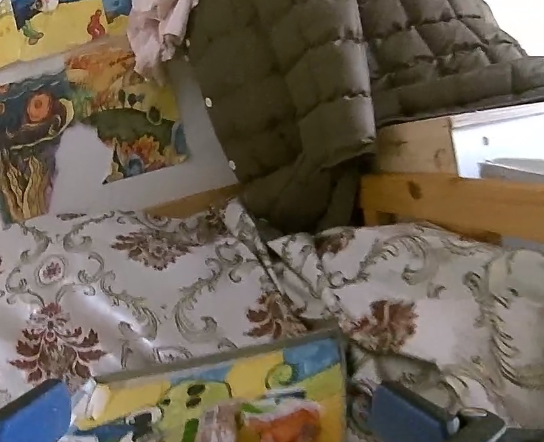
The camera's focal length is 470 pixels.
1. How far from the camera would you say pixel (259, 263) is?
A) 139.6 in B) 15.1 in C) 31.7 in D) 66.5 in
C
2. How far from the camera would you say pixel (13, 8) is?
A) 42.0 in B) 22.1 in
A
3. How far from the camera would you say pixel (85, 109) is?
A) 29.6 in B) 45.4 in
B
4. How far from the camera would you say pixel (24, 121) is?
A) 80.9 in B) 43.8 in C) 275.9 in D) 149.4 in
B
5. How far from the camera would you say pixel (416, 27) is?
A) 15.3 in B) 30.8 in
B
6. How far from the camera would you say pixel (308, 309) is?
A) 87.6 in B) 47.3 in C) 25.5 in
C
